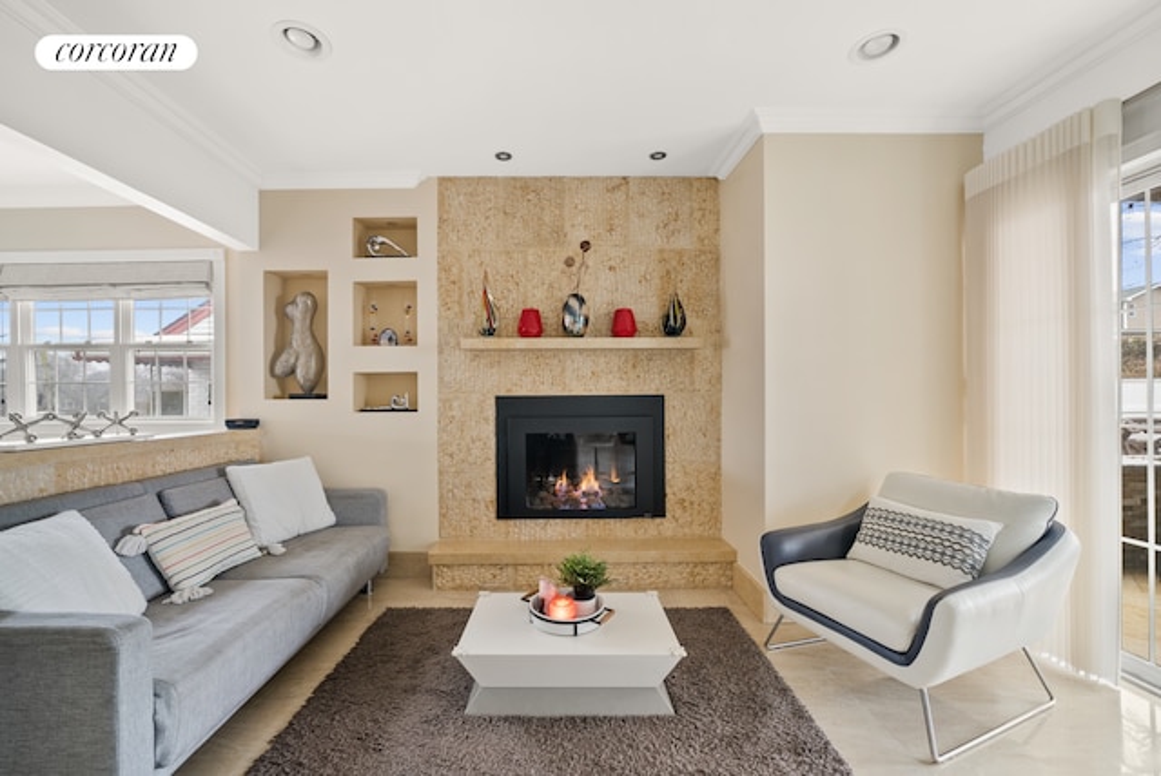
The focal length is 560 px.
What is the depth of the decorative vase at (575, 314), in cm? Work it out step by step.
Endpoints: (575, 291), (575, 337)
True size ≈ 28.5 cm
Size in the image = 337 − 291 = 46 px
Distance = focal length × true size ÷ size in the image = 560 × 28.5 ÷ 46 = 347.0 cm
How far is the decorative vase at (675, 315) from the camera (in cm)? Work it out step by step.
Endpoints: (674, 293), (674, 337)
True size ≈ 27.5 cm
Size in the image = 337 − 293 = 44 px
Distance = focal length × true size ÷ size in the image = 560 × 27.5 ÷ 44 = 350.0 cm
